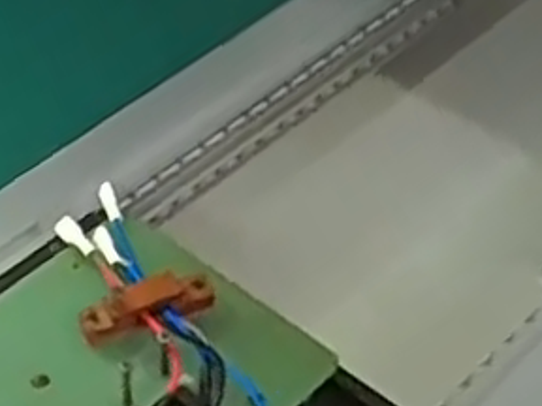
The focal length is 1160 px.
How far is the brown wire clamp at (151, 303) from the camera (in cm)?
50.3
